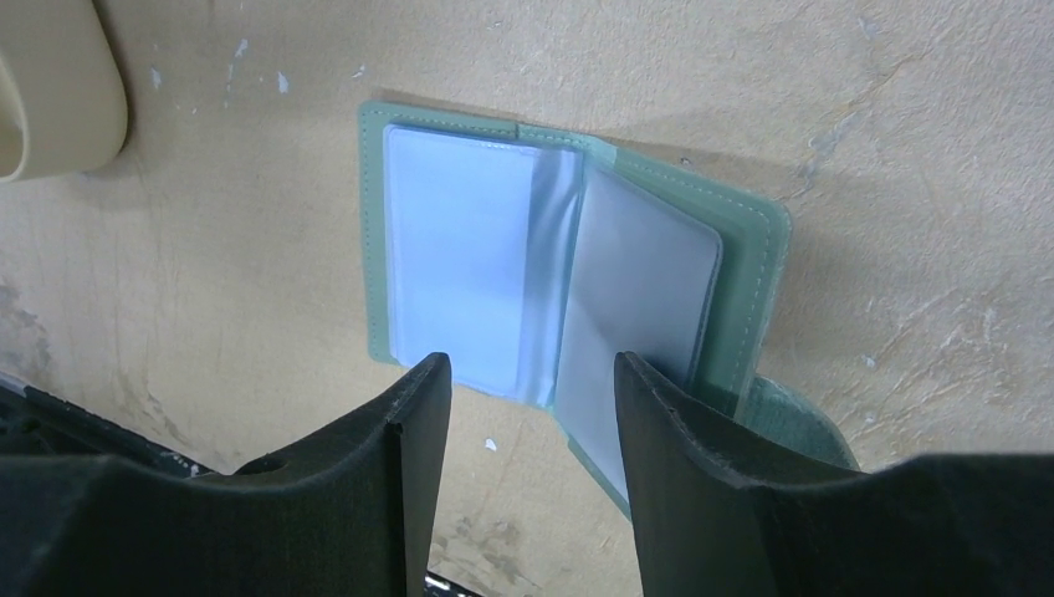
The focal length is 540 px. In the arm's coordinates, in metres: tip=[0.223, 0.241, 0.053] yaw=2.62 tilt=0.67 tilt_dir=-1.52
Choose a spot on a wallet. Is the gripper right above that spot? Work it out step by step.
Wallet: pixel (561, 254)
Going straight down, the gripper lands at: (575, 318)
Offset right in the picture ~ -0.007 m
Offset up in the picture ~ 0.021 m
Picture right, in the arm's axes = (cos(yaw), sin(yaw)) = (cos(2.62), sin(2.62)) = (-0.867, 0.498)
Picture up, in the arm's axes = (-sin(yaw), cos(yaw)) = (-0.498, -0.867)
Move = offset right * picture right + offset up * picture up = -0.007 * (-0.867, 0.498) + 0.021 * (-0.498, -0.867) = (-0.004, -0.022) m
Goal = tip + move = (0.223, 0.241) + (-0.004, -0.022) = (0.219, 0.219) m
Distance to move = sqrt((-0.004)**2 + (-0.022)**2) = 0.022 m
Lined up (within 0.02 m)? 0.022 >= 0.02, so no
